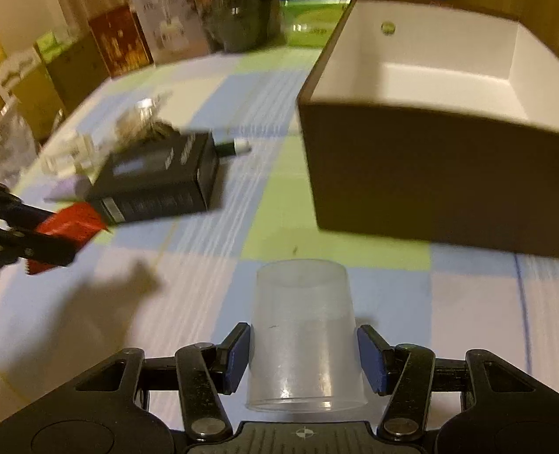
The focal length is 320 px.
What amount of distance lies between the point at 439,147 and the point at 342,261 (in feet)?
0.364

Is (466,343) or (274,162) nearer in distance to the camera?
(466,343)

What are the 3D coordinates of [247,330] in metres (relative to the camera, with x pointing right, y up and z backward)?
(-0.013, -0.041, -0.127)

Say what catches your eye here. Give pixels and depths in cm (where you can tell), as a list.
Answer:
- clear frosted plastic cup (303, 335)
- checked tablecloth (459, 300): 20.0 cm

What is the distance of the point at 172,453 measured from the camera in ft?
0.152

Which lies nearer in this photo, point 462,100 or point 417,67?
point 462,100

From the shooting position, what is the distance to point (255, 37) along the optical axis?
529mm

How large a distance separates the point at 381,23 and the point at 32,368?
1.904 ft

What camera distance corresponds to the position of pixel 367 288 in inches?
8.69

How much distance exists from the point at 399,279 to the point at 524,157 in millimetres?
121

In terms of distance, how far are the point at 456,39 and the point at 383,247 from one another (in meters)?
0.354

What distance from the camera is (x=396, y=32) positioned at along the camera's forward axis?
15.36 inches

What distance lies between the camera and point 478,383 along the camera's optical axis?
63 mm

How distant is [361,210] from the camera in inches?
8.97

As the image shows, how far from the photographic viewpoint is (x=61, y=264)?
0.605ft

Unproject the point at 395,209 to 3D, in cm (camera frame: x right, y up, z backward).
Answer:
(7.9, 1.3, -21.7)

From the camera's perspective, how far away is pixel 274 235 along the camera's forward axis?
26.6 centimetres

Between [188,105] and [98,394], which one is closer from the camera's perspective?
[98,394]
